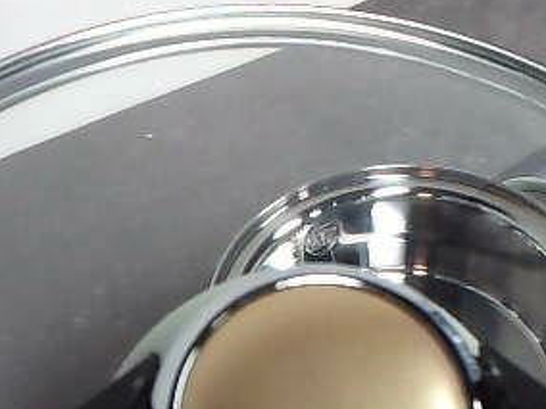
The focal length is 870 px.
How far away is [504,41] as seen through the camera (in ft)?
2.94

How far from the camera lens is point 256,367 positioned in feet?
0.36

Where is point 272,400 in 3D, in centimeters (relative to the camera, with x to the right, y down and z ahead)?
(0.0, 2.4, 10.7)

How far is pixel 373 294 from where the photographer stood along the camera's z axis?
0.12 meters

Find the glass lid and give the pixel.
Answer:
(77, 183)

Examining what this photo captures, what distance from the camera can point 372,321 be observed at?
0.368 feet

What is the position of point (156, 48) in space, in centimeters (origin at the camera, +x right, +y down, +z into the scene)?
(-2.9, -3.9, 22.1)

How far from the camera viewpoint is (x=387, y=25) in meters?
0.23

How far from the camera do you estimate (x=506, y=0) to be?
95.1 centimetres

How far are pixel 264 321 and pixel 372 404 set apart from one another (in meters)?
0.02

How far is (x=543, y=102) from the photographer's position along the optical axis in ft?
0.72

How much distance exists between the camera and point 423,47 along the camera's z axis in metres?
0.23
